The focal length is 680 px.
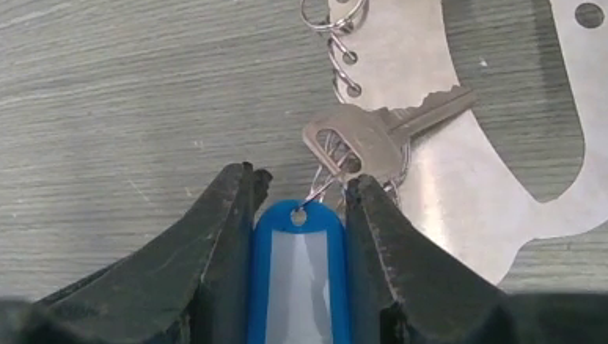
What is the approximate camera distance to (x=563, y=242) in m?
0.23

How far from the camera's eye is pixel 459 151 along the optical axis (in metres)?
0.22

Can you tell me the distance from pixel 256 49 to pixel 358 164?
105mm

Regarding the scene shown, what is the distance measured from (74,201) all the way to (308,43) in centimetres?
14.4

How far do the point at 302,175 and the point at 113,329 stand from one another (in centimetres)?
20.0

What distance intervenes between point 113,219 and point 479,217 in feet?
0.56

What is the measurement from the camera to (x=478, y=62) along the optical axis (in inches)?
8.97

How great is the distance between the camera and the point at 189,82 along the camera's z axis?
0.918 feet

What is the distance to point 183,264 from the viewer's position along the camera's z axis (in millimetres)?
96

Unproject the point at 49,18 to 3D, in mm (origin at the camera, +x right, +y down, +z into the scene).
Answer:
(-115, -70, 304)

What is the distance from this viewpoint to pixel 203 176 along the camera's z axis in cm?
28.8

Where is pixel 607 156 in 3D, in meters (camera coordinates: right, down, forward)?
(0.097, -0.005, 0.215)

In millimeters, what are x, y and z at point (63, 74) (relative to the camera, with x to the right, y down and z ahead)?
(-109, -45, 308)

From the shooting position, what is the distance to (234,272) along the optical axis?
0.359ft

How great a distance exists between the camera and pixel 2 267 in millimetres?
356

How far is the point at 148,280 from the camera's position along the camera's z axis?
0.294ft

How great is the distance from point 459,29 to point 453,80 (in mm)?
23

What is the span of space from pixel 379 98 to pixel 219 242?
12.9 centimetres
